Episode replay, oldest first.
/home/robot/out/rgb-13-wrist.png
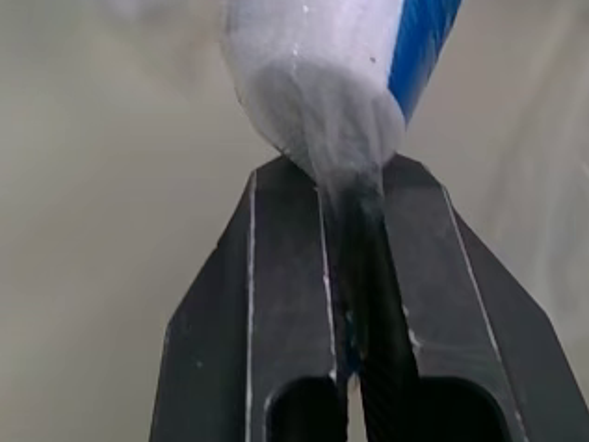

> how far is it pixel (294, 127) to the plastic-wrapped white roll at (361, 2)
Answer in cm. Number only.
1.5
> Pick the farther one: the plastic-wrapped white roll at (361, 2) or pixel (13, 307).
pixel (13, 307)
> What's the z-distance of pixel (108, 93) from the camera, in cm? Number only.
13.5
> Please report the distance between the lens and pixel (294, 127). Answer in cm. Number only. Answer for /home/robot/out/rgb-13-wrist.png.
7.7
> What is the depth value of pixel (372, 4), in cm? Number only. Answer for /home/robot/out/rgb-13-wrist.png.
7.7
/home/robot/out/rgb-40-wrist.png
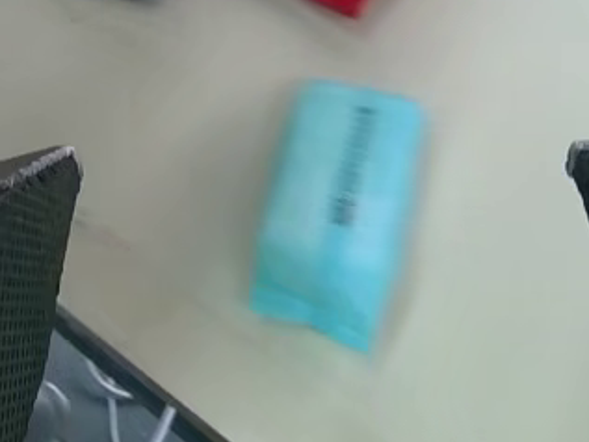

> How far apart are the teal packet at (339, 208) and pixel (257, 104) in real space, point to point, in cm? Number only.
6.2
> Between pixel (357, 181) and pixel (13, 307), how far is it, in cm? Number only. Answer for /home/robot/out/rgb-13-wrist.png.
6.6
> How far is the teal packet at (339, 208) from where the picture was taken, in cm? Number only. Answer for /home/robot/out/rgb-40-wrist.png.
22.6
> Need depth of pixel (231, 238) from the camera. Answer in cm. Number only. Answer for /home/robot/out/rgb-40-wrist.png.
23.9
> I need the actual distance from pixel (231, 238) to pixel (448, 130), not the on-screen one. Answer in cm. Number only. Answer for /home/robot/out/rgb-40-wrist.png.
9.4
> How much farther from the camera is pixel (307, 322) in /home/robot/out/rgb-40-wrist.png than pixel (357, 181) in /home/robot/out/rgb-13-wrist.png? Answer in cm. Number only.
15.0
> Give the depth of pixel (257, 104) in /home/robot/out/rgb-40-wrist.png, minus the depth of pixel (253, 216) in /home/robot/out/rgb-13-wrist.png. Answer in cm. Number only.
19.1
